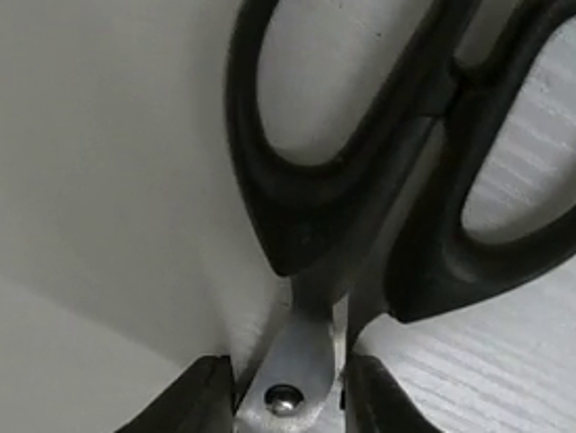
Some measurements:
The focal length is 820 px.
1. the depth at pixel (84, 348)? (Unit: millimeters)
146 mm
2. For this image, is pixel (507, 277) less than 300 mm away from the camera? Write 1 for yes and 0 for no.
1
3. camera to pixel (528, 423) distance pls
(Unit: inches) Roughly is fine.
6 in
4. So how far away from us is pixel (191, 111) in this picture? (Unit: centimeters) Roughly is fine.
13 cm
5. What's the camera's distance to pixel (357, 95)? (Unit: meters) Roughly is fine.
0.12 m
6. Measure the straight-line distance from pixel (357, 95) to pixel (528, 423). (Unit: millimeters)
71 mm
